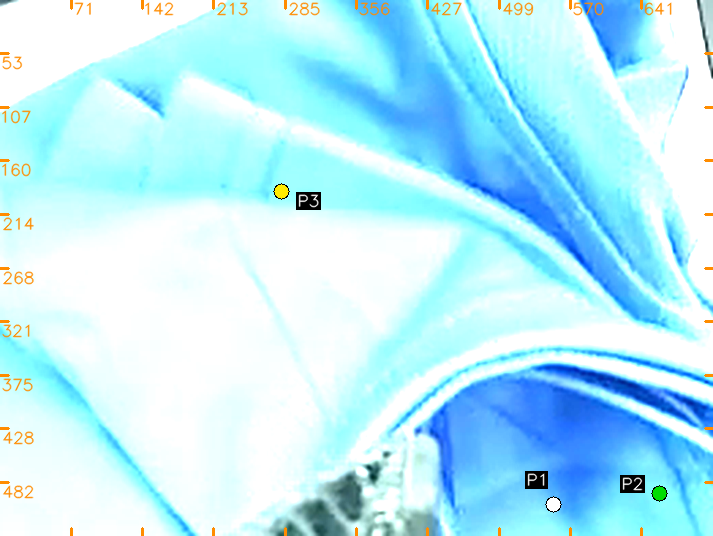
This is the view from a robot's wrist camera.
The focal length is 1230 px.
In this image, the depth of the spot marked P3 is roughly 217 mm.
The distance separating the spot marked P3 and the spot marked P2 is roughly 82 mm.
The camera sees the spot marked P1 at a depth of 201 mm.
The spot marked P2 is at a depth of 198 mm.
